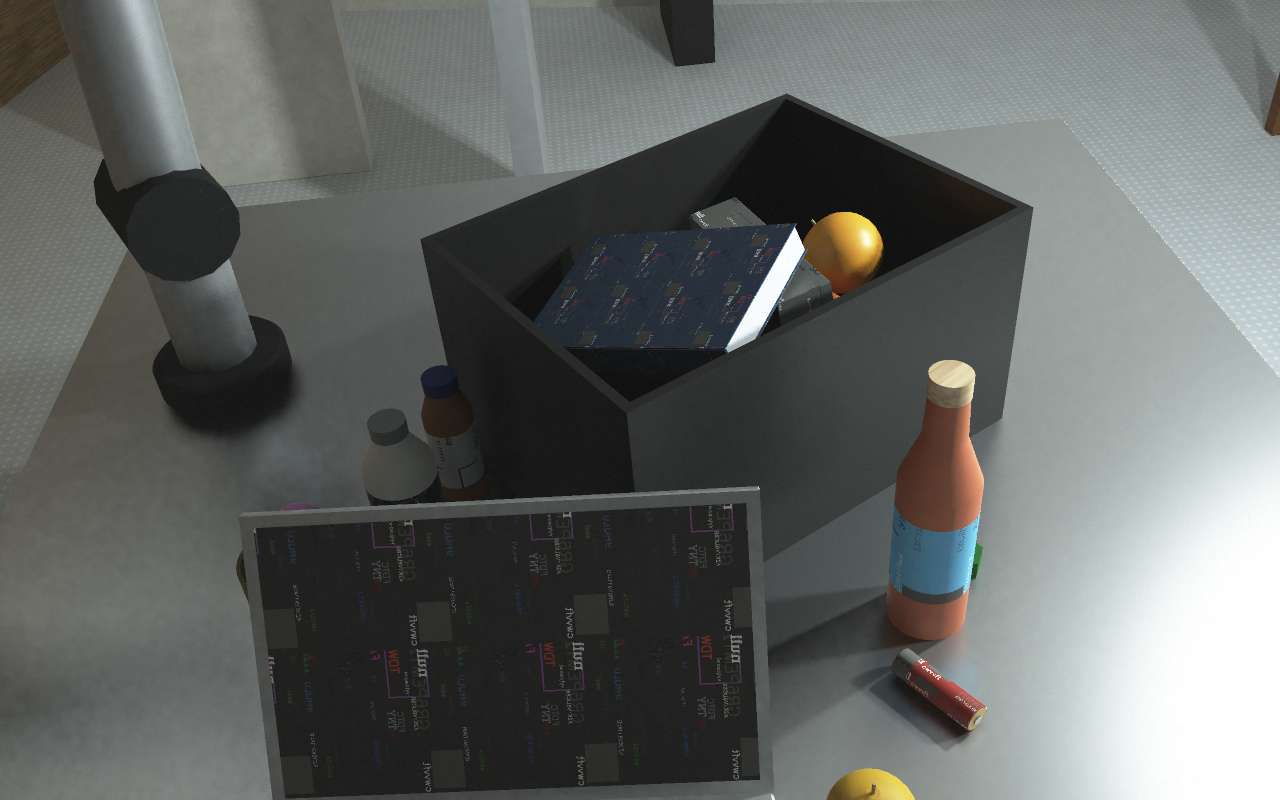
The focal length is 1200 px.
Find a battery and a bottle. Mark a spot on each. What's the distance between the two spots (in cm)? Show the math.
Battery: pixel (938, 689), depth ≈ 84.6 cm
Bottle: pixel (936, 512), depth ≈ 82.3 cm
Gap across the image ≈ 12.7 cm
Depth gap = 84.6 − 82.3 = 2.3 cm
Straight-line distance = √(gap across the image² + depth gap²) = √(12.7² + 2.3²) = 12.9 cm
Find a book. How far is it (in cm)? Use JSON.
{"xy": [671, 296], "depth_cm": 95.1}
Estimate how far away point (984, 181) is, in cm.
143.8
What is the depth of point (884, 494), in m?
1.031
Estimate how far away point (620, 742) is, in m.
0.798
